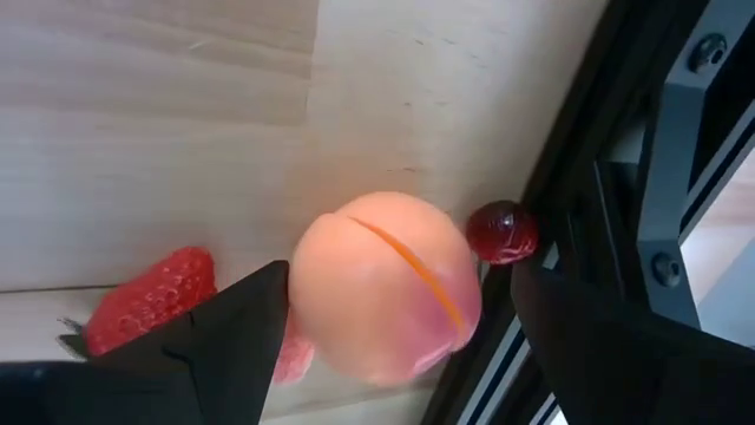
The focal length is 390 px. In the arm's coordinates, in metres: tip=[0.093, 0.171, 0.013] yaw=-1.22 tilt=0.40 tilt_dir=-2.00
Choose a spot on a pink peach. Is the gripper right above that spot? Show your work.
Pink peach: at (383, 289)
Going straight down, the gripper lands at: (413, 276)
Error right in the picture ≈ -0.012 m
Error up in the picture ≈ 0.009 m, ignoring height (the point only appears below the landing spot because of the viewpoint)
Picture right, in the arm's axes = (cos(yaw), sin(yaw)) = (cos(-1.22), sin(-1.22)) = (0.344, -0.939)
Picture up, in the arm's axes = (-sin(yaw), cos(yaw)) = (0.939, 0.344)
Move = error right × picture right + error up × picture up = -0.012 × (0.344, -0.939) + 0.009 × (0.939, 0.344) = (0.004, 0.014) m
Target = tip + move = (0.093, 0.171) + (0.004, 0.014) = (0.097, 0.185) m
Length of the move = √(0.004² + 0.014²) = 0.015 m
Lined up (within 0.02 m)? 0.015 < 0.02, so yes
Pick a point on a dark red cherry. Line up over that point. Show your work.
Dark red cherry: at (501, 230)
Going straight down, the gripper lands at: (413, 276)
Error right in the picture ≈ 0.036 m
Error up in the picture ≈ 0.000 m
Picture right, in the arm's axes = (cos(yaw), sin(yaw)) = (cos(-1.22), sin(-1.22)) = (0.344, -0.939)
Picture up, in the arm's axes = (-sin(yaw), cos(yaw)) = (0.939, 0.344)
Move = error right × picture right + error up × picture up = 0.036 × (0.344, -0.939) + 0.000 × (0.939, 0.344) = (0.012, -0.034) m
Target = tip + move = (0.093, 0.171) + (0.012, -0.034) = (0.105, 0.137) m
Length of the move = √(0.012² + (-0.034)²) = 0.036 m
Lined up before the move (within 0.02 m)? 0.036 ≥ 0.02, so no
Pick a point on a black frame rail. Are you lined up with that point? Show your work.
Black frame rail: at (661, 177)
Going straight down, the gripper lands at: (413, 276)
Error right in the picture ≈ 0.066 m
Error up in the picture ≈ 0.027 m
Picture right, in the arm's axes = (cos(yaw), sin(yaw)) = (cos(-1.22), sin(-1.22)) = (0.344, -0.939)
Picture up, in the arm's axes = (-sin(yaw), cos(yaw)) = (0.939, 0.344)
Move = error right × picture right + error up × picture up = 0.066 × (0.344, -0.939) + 0.027 × (0.939, 0.344) = (0.048, -0.053) m
Target = tip + move = (0.093, 0.171) + (0.048, -0.053) = (0.141, 0.118) m
Length of the move = √(0.048² + (-0.053)²) = 0.072 m
Lined up (within 0.02 m)? 0.072 ≥ 0.02, so no
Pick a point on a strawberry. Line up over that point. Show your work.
Strawberry: at (149, 300)
Going straight down, the gripper lands at: (413, 276)
Error right in the picture ≈ -0.068 m
Error up in the picture ≈ 0.004 m
Picture right, in the arm's axes = (cos(yaw), sin(yaw)) = (cos(-1.22), sin(-1.22)) = (0.344, -0.939)
Picture up, in the arm's axes = (-sin(yaw), cos(yaw)) = (0.939, 0.344)
Move = error right × picture right + error up × picture up = -0.068 × (0.344, -0.939) + 0.004 × (0.939, 0.344) = (-0.020, 0.065) m
Target = tip + move = (0.093, 0.171) + (-0.020, 0.065) = (0.073, 0.236) m
Length of the move = √((-0.020)² + 0.065²) = 0.068 m
Lined up before the move (within 0.02 m)? 0.068 ≥ 0.02, so no
